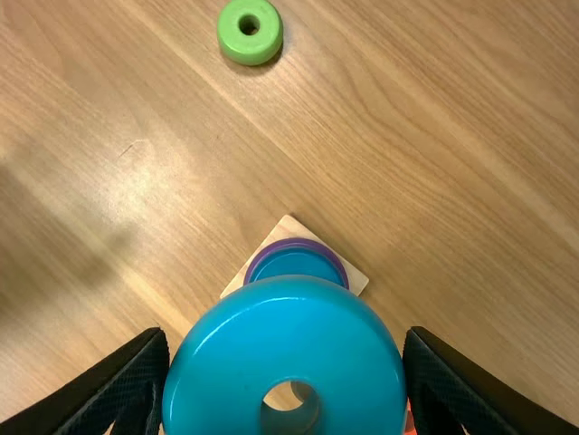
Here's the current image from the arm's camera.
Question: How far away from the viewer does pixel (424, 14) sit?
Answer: 29 cm, roughly.

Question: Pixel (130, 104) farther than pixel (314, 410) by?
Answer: Pixel (130, 104) is farther by 20 cm.

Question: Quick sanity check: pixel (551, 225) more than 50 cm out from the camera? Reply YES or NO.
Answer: NO

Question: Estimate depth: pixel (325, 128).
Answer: Its depth is about 29 cm.

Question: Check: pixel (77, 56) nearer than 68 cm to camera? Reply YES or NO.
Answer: YES

